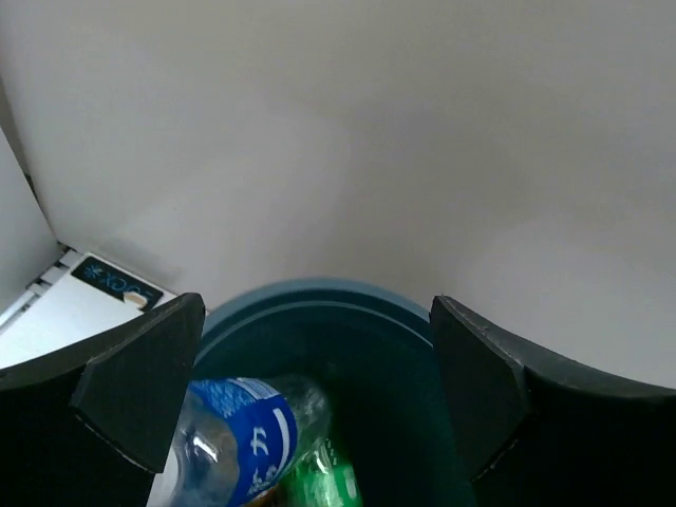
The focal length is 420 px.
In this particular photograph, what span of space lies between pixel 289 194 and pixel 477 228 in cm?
14.8

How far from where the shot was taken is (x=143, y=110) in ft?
1.09

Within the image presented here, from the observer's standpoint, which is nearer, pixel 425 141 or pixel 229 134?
pixel 425 141

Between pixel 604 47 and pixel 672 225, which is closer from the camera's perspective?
pixel 604 47

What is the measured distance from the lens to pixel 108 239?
0.48 metres

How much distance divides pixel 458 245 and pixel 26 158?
435 mm

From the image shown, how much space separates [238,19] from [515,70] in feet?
0.55

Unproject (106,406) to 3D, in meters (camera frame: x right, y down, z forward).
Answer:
(-0.048, 0.032, 0.088)

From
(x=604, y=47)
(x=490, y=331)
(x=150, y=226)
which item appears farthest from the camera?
(x=150, y=226)

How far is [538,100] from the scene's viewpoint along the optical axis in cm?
23.0

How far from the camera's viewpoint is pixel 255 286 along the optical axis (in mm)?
443

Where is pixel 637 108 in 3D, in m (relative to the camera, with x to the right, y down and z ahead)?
(0.163, -0.079, 0.218)

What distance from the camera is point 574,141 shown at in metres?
0.24

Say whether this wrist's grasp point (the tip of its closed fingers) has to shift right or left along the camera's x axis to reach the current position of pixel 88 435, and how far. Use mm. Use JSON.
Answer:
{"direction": "left", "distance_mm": 43}

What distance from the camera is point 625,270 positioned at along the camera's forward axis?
0.28 meters

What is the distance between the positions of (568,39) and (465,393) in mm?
194

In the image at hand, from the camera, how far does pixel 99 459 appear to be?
0.282ft

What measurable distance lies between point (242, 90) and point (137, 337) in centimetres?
23.1

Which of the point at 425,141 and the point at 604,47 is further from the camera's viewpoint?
the point at 425,141

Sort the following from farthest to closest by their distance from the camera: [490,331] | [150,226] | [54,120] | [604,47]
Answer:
1. [150,226]
2. [54,120]
3. [604,47]
4. [490,331]

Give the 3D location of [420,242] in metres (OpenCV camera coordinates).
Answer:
(0.071, -0.012, 0.326)

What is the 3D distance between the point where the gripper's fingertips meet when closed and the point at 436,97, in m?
0.17

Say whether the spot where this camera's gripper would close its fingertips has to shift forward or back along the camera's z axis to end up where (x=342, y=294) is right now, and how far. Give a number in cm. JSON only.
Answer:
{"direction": "forward", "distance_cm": 12.5}

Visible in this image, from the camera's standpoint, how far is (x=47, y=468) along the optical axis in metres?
0.07

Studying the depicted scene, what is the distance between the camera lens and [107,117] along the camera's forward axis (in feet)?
1.15

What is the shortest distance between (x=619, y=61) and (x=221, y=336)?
0.26 metres

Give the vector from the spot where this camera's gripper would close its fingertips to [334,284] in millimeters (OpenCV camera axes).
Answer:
(8, 1, 123)
